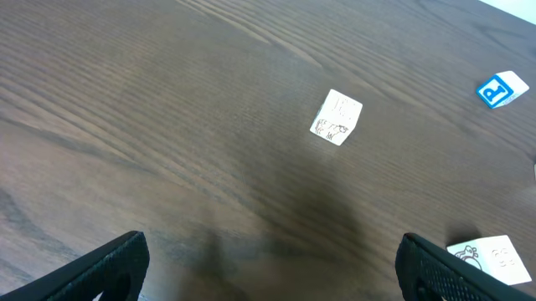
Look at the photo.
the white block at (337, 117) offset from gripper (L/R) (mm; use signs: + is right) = 54
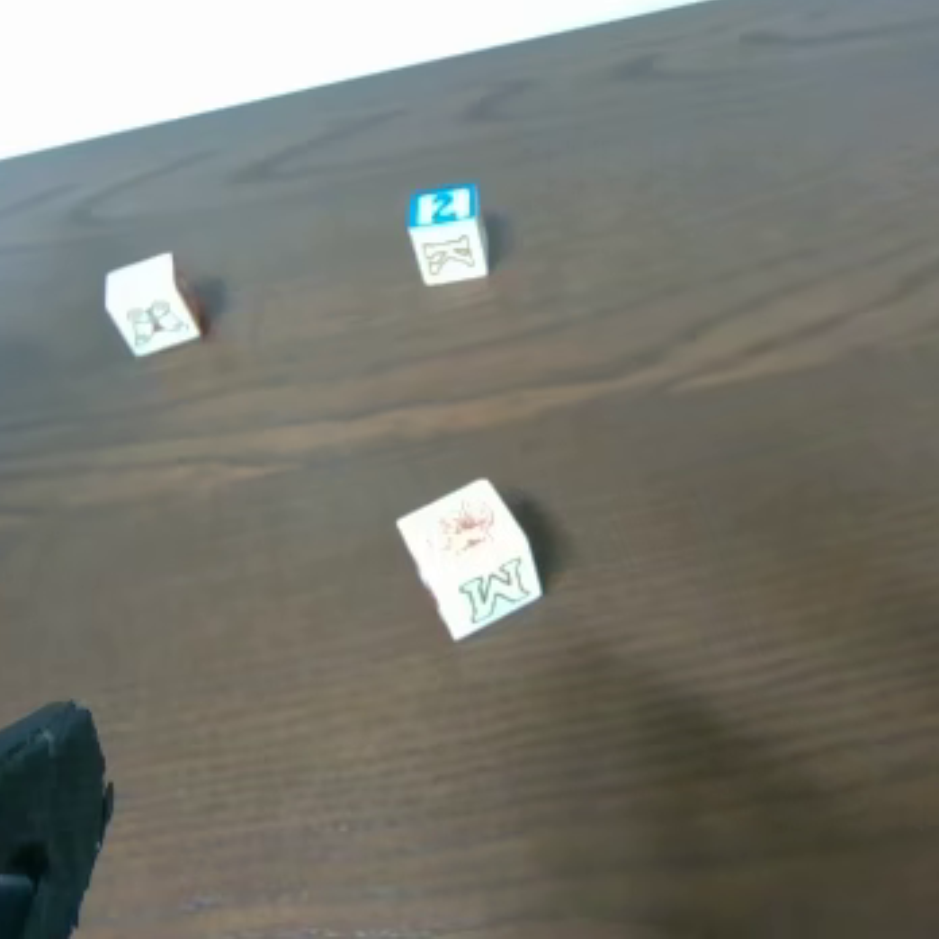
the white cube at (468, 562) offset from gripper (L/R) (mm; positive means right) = -14
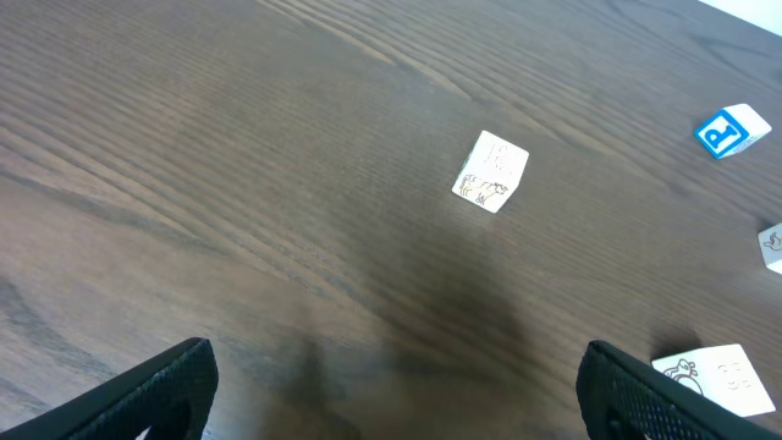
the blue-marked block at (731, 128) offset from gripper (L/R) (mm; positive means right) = 260
